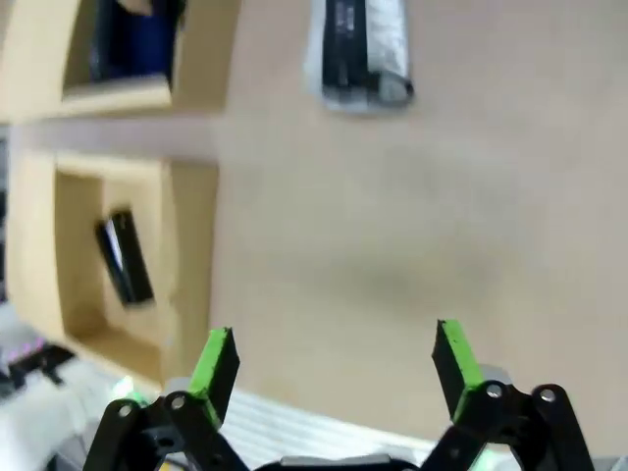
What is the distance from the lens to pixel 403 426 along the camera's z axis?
354 millimetres

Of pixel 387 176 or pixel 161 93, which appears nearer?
pixel 161 93

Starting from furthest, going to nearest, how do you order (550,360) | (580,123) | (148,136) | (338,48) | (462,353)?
(148,136) > (550,360) > (580,123) > (338,48) > (462,353)

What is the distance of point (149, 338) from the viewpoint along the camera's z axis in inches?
17.04

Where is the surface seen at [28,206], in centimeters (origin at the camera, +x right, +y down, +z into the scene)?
(-37.7, -4.8, 36.4)

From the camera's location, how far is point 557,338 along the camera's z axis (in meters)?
0.29

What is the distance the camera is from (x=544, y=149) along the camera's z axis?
267 millimetres

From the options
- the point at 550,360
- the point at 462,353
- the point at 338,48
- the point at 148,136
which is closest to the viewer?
the point at 462,353

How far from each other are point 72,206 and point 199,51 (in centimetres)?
24.8

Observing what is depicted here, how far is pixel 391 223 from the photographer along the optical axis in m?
0.32

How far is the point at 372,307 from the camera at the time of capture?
342 mm

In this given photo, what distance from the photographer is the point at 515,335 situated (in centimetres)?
30.4

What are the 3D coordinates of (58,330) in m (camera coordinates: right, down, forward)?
(-0.337, 0.115, 0.376)

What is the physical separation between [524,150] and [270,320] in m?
0.31

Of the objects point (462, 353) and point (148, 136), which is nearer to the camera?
point (462, 353)

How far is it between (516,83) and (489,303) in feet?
0.68

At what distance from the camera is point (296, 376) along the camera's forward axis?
38.0cm

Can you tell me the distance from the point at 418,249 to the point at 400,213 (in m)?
0.04

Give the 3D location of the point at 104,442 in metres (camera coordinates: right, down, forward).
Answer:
(-0.057, 0.054, 0.074)

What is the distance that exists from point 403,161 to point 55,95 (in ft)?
1.30

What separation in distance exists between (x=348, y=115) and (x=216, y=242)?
0.632 ft

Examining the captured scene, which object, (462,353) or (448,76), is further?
(448,76)

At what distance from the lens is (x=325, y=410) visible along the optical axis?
37.8 centimetres
